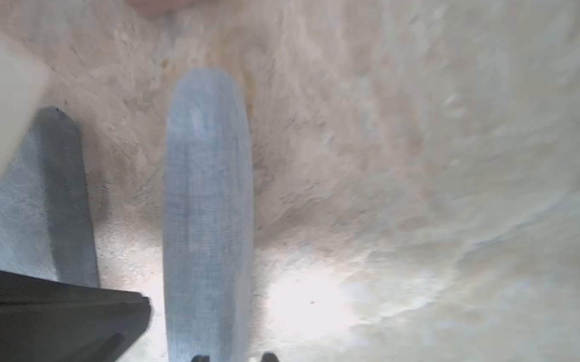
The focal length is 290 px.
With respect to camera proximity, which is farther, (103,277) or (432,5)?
(103,277)

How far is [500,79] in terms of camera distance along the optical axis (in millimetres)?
145

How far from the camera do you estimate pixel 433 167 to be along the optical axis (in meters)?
0.150

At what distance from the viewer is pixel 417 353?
158mm

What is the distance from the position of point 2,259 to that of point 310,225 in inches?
7.46

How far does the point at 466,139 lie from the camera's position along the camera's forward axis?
0.148m

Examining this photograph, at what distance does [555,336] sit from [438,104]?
0.111 m

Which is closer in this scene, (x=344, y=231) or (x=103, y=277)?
(x=344, y=231)

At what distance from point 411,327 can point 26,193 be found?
0.222 metres

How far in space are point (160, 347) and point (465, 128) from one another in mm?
211

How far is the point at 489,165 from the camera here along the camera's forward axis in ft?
0.486

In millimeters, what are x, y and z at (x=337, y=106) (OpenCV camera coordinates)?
(22, -34, 152)

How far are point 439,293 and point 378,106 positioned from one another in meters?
0.091

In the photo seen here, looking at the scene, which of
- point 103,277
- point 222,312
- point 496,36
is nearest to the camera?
point 222,312

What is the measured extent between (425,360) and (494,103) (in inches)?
4.70

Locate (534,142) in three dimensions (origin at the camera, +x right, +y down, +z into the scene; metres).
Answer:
(0.101, -0.015, 0.146)

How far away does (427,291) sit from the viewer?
0.155 meters

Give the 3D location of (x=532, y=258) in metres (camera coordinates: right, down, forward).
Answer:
(0.106, 0.033, 0.150)

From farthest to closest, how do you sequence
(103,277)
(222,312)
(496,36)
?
1. (103,277)
2. (496,36)
3. (222,312)

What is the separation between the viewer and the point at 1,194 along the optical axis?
0.140 metres

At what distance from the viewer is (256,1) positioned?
0.500 feet

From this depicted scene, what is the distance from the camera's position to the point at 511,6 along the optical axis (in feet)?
0.468
